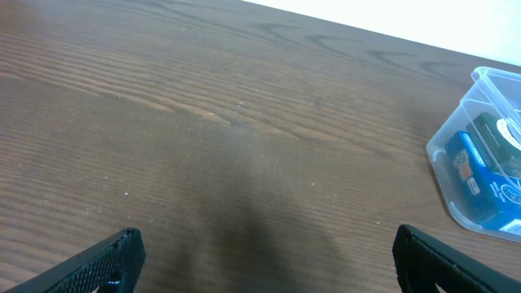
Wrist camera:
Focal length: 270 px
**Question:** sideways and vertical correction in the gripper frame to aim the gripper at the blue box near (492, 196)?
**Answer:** 7.4 inches to the right / 2.3 inches down.

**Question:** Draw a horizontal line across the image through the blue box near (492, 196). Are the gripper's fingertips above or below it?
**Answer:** Below.

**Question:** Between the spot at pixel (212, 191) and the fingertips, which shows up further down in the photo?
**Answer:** The fingertips.

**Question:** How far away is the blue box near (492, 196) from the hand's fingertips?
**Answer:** 8.7 inches.

